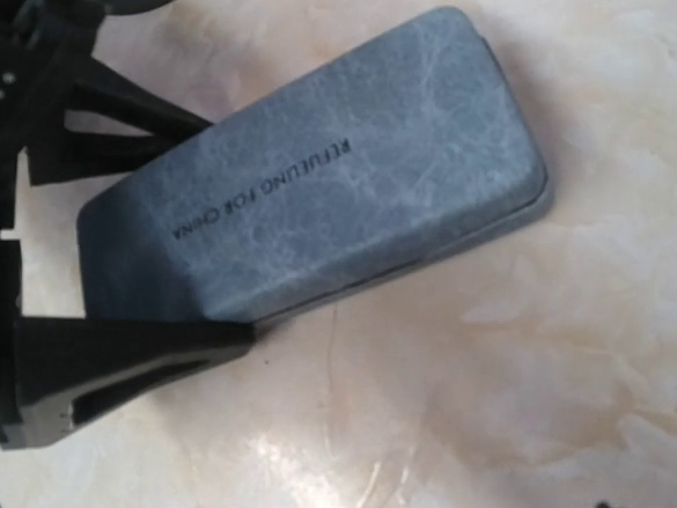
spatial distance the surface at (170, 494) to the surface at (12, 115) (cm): 15.3
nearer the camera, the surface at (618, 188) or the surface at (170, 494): surface at (618, 188)
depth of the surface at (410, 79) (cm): 16.9
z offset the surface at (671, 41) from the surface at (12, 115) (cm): 6.5
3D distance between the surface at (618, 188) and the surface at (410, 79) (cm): 7.2
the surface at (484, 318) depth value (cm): 17.8
